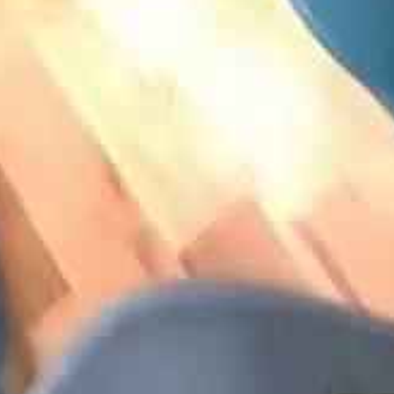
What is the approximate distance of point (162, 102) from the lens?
0.33 m

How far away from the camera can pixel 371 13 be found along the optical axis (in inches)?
7.53

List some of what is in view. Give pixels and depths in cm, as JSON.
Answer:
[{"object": "blue bin", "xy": [363, 22], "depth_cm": 18.7}]

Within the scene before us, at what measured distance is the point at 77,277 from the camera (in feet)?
1.06

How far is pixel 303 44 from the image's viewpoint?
30.2 centimetres

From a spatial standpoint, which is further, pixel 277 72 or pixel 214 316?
pixel 277 72

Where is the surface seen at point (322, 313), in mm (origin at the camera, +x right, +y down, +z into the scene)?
(43, 40, 262)

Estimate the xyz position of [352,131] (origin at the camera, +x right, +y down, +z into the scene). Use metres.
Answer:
(0.056, -0.024, 0.282)

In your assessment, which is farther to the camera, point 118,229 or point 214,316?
point 118,229

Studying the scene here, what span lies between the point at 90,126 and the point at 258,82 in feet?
0.25

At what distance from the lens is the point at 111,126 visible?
33.6cm

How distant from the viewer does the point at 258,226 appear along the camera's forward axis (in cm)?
29.0

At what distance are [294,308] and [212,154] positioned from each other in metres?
0.07

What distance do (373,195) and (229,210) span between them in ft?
0.18

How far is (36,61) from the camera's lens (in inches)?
14.35

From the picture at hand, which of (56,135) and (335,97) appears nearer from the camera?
(335,97)

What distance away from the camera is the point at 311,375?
0.831 feet

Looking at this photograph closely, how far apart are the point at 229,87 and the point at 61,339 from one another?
12.0cm
